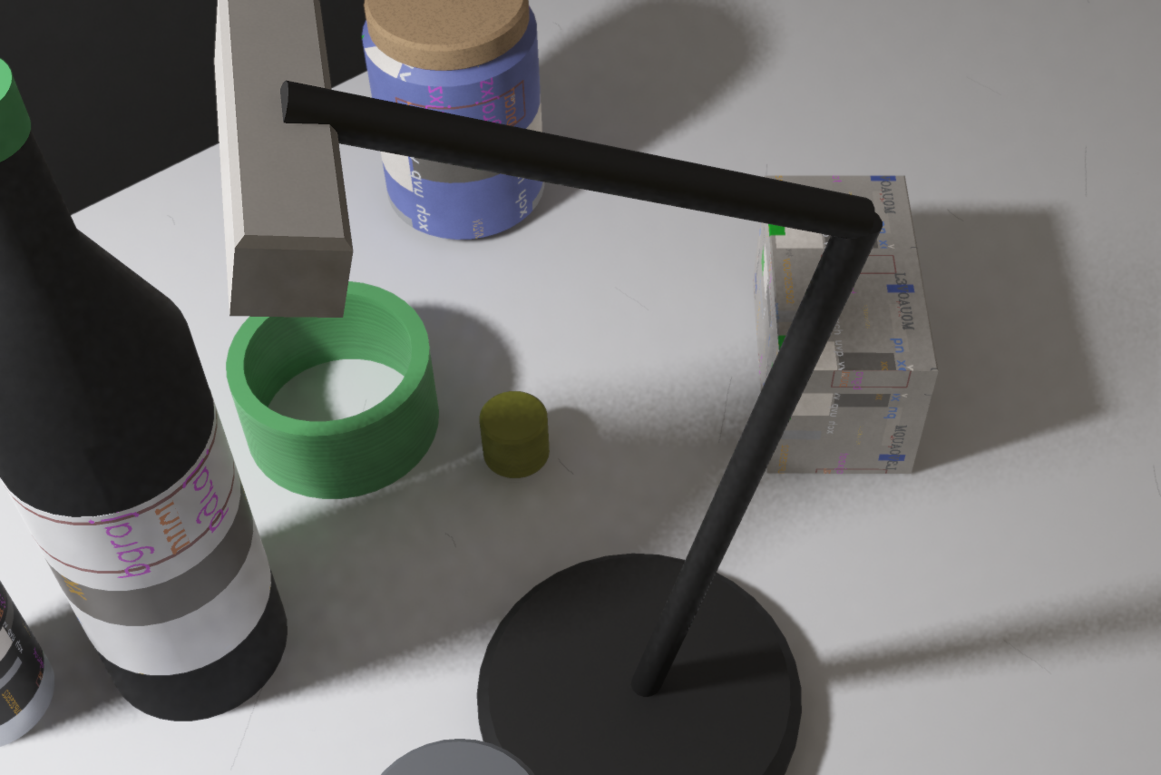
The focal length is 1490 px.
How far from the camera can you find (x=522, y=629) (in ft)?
2.019

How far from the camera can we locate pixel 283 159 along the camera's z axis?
332 millimetres

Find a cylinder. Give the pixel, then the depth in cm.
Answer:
(514, 434), 66.6 cm

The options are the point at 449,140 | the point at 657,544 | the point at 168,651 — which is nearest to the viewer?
the point at 449,140

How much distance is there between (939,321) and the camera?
0.741m

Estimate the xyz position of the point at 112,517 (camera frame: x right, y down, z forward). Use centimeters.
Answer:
(-15.6, 4.4, 49.7)

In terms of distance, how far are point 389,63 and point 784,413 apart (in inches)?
12.85

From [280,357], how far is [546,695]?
0.221m

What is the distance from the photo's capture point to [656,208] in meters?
0.795

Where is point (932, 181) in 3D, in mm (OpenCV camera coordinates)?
(191, -112, 805)

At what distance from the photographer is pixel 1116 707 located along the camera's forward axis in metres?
0.608

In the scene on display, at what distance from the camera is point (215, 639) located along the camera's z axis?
574mm

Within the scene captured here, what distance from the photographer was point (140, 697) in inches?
23.67

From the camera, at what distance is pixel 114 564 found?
0.517 metres

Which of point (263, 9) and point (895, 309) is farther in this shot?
point (895, 309)

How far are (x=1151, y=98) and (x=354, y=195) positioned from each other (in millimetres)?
453

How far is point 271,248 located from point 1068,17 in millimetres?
705

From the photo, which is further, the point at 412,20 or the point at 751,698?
the point at 412,20
